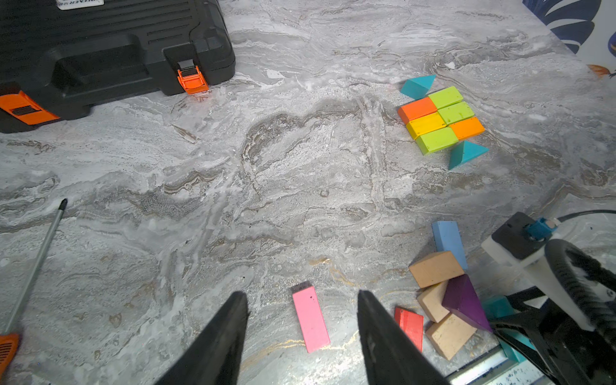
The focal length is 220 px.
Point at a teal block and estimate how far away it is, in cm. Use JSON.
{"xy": [467, 150], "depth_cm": 33.3}
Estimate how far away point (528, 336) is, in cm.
23.0
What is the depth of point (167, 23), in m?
0.325
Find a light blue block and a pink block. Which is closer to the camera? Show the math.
Light blue block: at (446, 230), depth ≈ 30.2 cm
Pink block: at (304, 298), depth ≈ 26.5 cm
Compare the depths: 26.5 < 30.2
Closer to the camera: pink block
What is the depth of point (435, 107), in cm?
37.6
